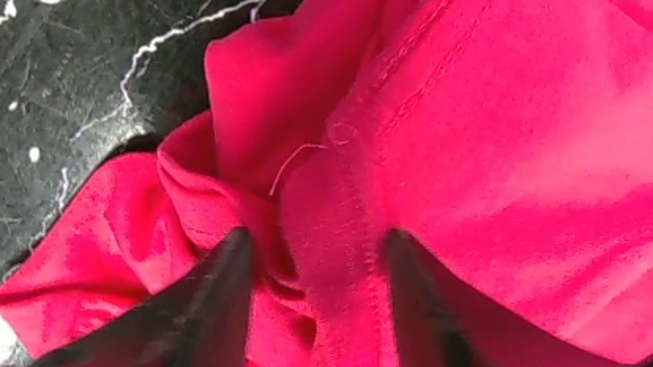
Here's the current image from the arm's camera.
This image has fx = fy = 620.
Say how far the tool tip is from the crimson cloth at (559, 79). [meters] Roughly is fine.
Roughly 0.07 m
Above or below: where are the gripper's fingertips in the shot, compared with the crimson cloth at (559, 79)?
Below
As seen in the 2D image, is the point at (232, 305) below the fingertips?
Yes
